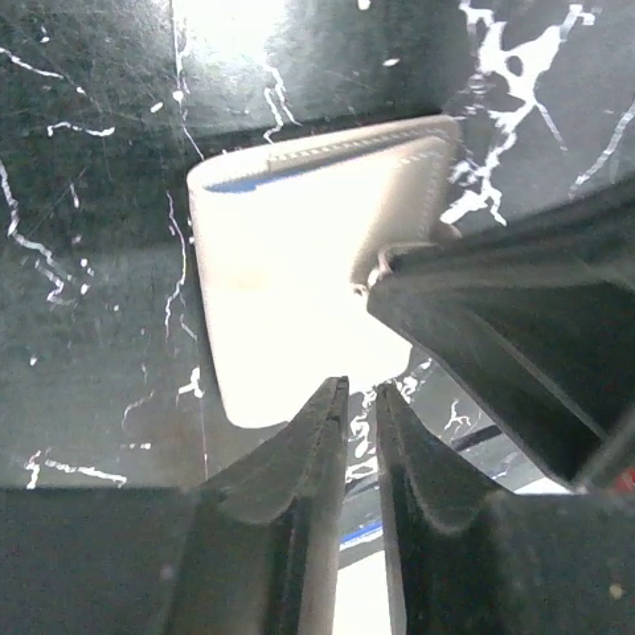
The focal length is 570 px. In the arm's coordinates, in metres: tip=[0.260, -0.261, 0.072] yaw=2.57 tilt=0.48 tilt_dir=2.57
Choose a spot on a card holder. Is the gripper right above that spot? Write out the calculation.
Card holder: pixel (310, 201)
Where the gripper would land: (294, 285)
Gap right in the picture ≈ 0.008 m
Gap up in the picture ≈ 0.029 m
Picture right, in the arm's axes = (cos(yaw), sin(yaw)) = (cos(2.57), sin(2.57)) = (-0.841, 0.541)
Picture up, in the arm's axes = (-sin(yaw), cos(yaw)) = (-0.541, -0.841)
Move = gap right * picture right + gap up * picture up = 0.008 * (-0.841, 0.541) + 0.029 * (-0.541, -0.841) = (-0.022, -0.020) m
New position = tip + move = (0.260, -0.261) + (-0.022, -0.020) = (0.238, -0.281) m
Distance to move = sqrt((-0.022)^2 + (-0.020)^2) = 0.030 m
Lined up (within 0.02 m)? 0.030 >= 0.02, so no
